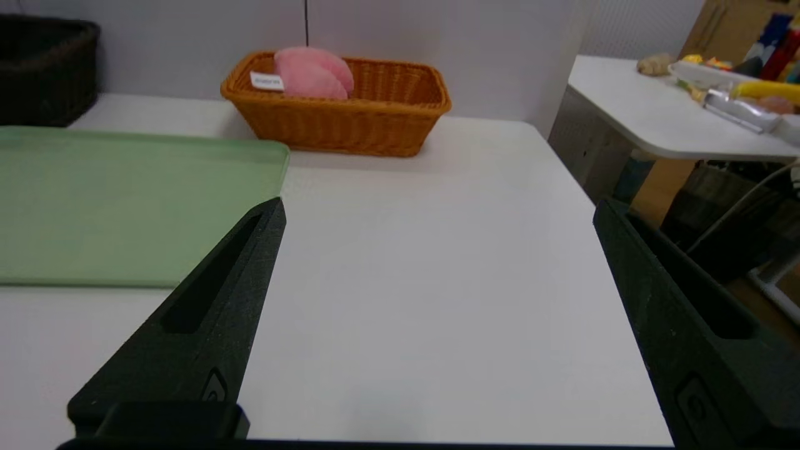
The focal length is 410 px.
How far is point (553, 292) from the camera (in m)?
0.39
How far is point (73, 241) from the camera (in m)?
0.37
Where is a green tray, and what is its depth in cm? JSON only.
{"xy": [123, 204], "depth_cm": 42.4}
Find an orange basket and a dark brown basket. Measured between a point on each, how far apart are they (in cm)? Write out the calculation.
Orange basket: pixel (379, 124), depth ~ 52.4 cm
Dark brown basket: pixel (57, 72), depth ~ 50.8 cm
Gap across the image ~ 41.1 cm
Depth gap = 52.4 - 50.8 = 1.6 cm
Straight-line distance = sqrt(gap across the image**2 + depth gap**2) = sqrt(41.1**2 + 1.6**2) = 41.1 cm
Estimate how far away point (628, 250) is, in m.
0.10
